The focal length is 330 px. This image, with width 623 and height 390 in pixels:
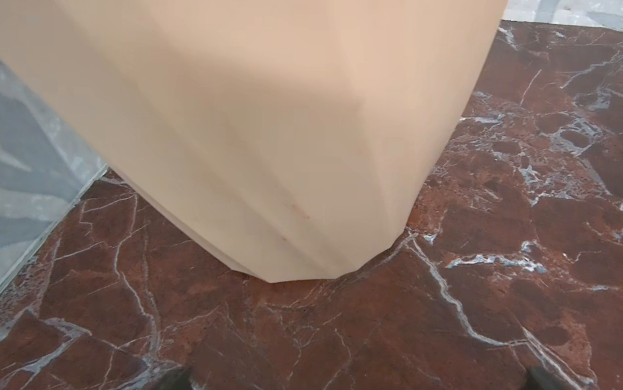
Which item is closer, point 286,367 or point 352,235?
point 352,235

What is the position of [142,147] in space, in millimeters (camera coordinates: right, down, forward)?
(-45, -12, 96)

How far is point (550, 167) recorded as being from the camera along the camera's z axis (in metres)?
0.212

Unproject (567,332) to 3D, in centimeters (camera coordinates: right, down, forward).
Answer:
(13.0, 6.5, 15.0)

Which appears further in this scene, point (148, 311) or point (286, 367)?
point (148, 311)

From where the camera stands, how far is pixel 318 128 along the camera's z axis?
0.084m

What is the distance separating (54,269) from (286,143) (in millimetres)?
203

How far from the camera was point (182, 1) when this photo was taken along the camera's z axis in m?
0.057

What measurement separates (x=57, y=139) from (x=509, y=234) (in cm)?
34.9

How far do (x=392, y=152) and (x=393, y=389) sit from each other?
0.109 m

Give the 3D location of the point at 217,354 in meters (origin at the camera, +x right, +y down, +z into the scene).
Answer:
(-0.046, 0.075, 0.172)

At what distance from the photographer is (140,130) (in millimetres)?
88

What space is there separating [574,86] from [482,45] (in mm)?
240

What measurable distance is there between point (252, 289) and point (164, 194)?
0.089 metres

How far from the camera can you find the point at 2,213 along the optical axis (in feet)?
0.882

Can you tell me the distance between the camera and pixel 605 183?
0.198m

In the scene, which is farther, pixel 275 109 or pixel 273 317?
pixel 273 317

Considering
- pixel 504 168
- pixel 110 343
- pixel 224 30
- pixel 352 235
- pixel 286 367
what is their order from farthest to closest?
pixel 504 168, pixel 110 343, pixel 286 367, pixel 352 235, pixel 224 30

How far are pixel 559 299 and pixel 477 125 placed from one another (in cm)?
13.5

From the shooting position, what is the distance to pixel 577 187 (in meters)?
0.200

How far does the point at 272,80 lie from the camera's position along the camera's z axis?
7.0cm

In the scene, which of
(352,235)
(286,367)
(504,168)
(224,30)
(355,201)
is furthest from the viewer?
(504,168)

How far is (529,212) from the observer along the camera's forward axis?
19.4 cm
